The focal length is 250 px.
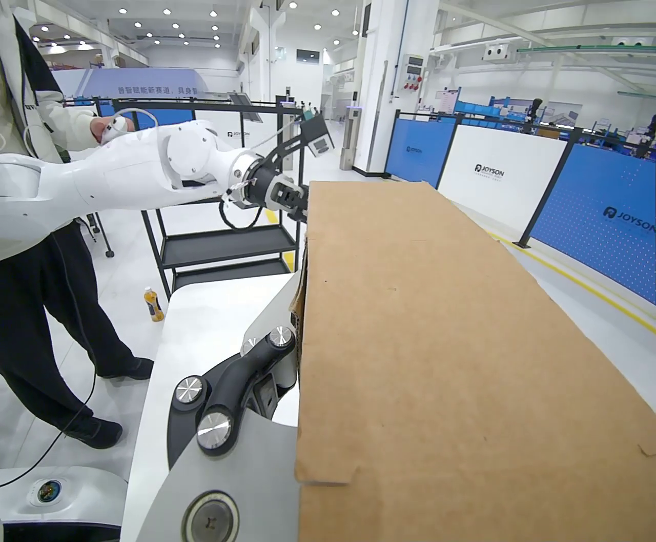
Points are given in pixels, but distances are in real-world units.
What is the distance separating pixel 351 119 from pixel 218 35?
311.5cm

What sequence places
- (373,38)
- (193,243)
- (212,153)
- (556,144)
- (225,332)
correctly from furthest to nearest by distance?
(373,38)
(556,144)
(193,243)
(225,332)
(212,153)

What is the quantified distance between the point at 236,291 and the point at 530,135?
3.326 m

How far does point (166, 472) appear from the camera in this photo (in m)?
0.311

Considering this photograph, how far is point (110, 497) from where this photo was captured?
1.781 ft

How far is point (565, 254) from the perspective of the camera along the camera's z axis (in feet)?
7.259

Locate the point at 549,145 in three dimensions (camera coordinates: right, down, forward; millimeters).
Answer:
(2340, -1209, 2201)

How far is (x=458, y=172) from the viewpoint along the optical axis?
10.412 ft

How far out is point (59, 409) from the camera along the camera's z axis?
0.740 m

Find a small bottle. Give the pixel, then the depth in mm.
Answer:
(153,304), 1368 mm

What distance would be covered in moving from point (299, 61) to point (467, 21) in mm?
3314

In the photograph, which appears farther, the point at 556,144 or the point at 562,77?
the point at 562,77

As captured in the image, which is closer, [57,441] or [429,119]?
[57,441]

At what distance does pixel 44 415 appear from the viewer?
722mm

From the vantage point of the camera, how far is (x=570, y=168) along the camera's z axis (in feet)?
6.747

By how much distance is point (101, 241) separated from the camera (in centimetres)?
213.8

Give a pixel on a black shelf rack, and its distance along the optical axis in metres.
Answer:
(226, 246), 1.333 metres

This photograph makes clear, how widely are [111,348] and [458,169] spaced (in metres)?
3.852

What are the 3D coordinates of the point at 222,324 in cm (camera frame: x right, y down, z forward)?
(-19.4, 12.0, 53.2)
